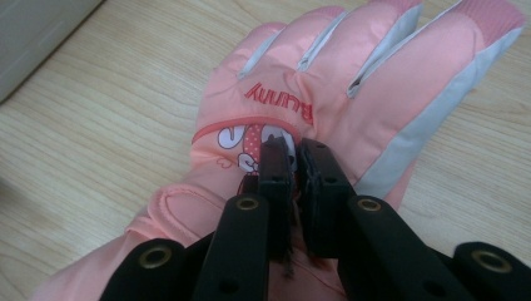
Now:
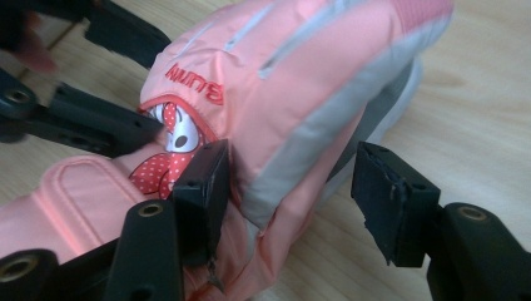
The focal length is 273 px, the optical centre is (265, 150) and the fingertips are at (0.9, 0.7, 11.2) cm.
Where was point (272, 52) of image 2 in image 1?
[357, 71]
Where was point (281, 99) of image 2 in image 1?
[374, 114]
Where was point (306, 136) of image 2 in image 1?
[403, 145]
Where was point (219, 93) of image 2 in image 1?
[308, 112]
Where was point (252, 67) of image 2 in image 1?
[339, 86]
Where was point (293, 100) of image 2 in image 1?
[387, 114]
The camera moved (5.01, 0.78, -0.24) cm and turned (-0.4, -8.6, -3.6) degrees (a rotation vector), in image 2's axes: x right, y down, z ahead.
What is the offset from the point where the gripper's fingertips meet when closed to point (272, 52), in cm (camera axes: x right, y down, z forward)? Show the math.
In image 1: (357, 71)
Lens distortion: small
With the camera's turn undone = (357, 71) rotated by (0.4, 8.6, 3.6) degrees = (411, 71)
Shift in x = 411 - 272 = 139 px
Pixels from centre = 411 - 265 = 146 px
Depth = (focal length × move right - pixels from centre × move ahead) / shift = (273 × 5.01 - 146 × (-0.24)) / 139 = (1367.73 - (-35.04)) / 139 = 1402.77 / 139 = 10.1 cm
Right of the camera = (x - centre x) × depth / focal length = (272 - 265) × 10.1 / 273 = 0.3 cm
Down from the camera = (y - centre y) × depth / focal length = (52 - 150) × 10.1 / 273 = -3.6 cm
Offset = (right, down, depth) - fingertips = (0.3, -3.6, 10.1) - (0.9, 0.7, 11.2) = (-0.6, -4.3, -1.1) cm
Between the fingers? no
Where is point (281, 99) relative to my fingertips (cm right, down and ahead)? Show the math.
In image 1: (374, 114)
Lens distortion: small
With the camera's turn undone = (374, 114) rotated by (0.4, 8.6, 3.6) degrees = (427, 118)
Shift in x = 427 - 281 = 146 px
Pixels from centre = 427 - 265 = 162 px
Depth = (focal length × move right - pixels from centre × move ahead) / shift = (273 × 5.01 - 162 × (-0.24)) / 146 = (1367.73 - (-38.88)) / 146 = 1406.61 / 146 = 9.6 cm
Right of the camera = (x - centre x) × depth / focal length = (281 - 265) × 9.6 / 273 = 0.6 cm
Down from the camera = (y - centre y) × depth / focal length = (99 - 150) × 9.6 / 273 = -1.8 cm
Offset = (right, down, depth) - fingertips = (0.6, -1.8, 9.6) - (0.9, 0.7, 11.2) = (-0.3, -2.5, -1.6) cm
Between the fingers? no
